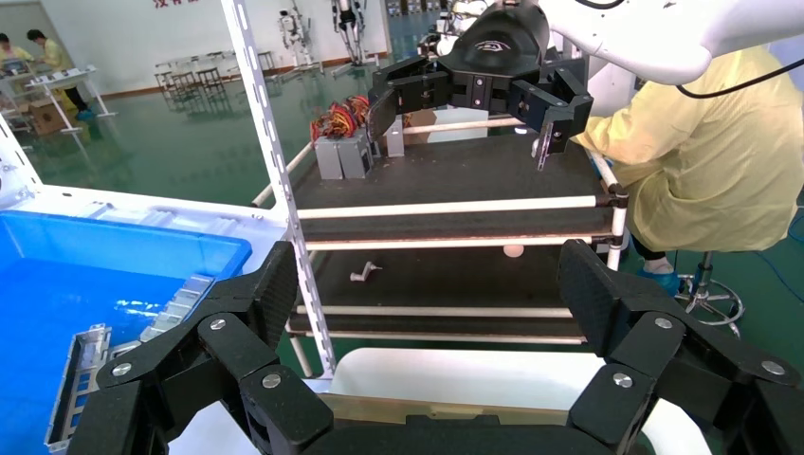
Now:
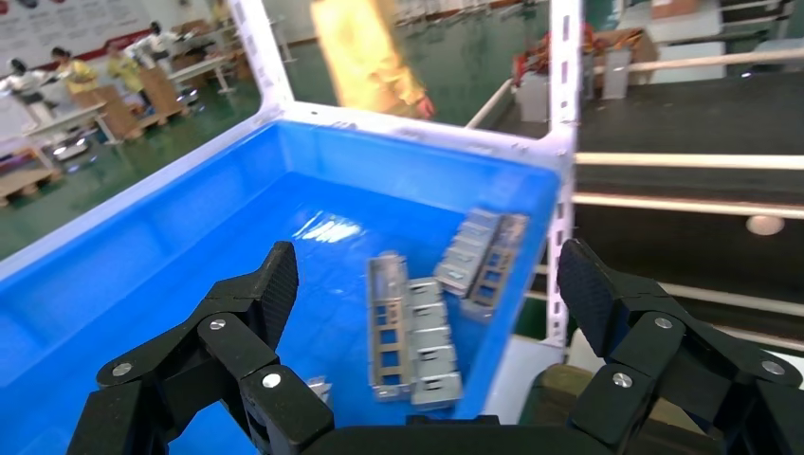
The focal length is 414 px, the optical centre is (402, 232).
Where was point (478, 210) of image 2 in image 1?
[197, 277]
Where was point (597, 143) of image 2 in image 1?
[378, 196]
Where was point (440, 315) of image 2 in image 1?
hidden
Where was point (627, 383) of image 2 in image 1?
on the gripper
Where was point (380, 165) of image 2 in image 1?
[111, 245]
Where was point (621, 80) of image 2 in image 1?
[399, 141]
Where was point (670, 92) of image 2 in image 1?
[438, 150]
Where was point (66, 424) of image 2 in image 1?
out of view
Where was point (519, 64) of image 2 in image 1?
[313, 129]
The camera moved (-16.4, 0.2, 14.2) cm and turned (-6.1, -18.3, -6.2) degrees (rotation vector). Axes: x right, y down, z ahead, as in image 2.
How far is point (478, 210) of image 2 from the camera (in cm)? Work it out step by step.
Same point in image 1: (197, 277)
Lens distortion: small
With the camera's turn undone = (197, 277) rotated by (6.1, 18.3, 6.2) degrees = (343, 217)
Disparity in x = 343 − 478 = -135 px
Pixels from centre = 343 − 402 = -59 px
Depth = (focal length × move right − pixels from centre × move ahead) / disparity = (414 × (-16.4) − (-59) × 14.2) / (-135) = (-6789.6 − (-837.8)) / (-135) = -5951.8 / (-135) = 44.1 cm
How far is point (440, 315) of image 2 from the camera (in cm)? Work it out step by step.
Same point in image 1: hidden, so can't triangulate
Estimated depth ≈ 33.5 cm
